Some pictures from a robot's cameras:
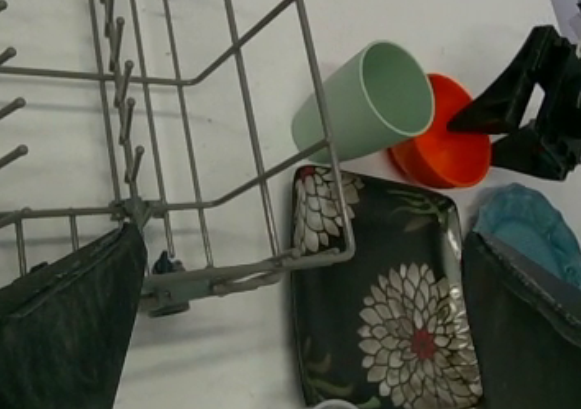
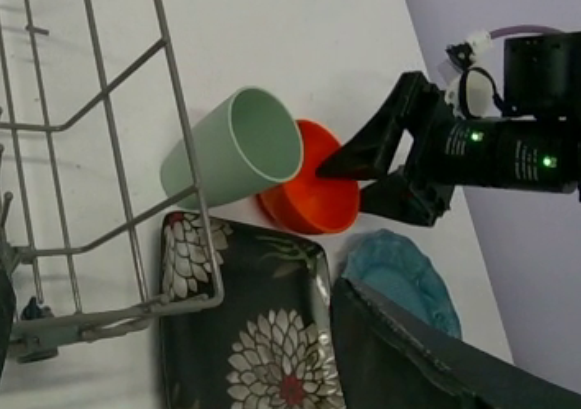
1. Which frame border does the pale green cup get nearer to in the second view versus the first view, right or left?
left
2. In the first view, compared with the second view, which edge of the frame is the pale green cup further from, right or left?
left
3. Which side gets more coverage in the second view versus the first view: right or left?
right
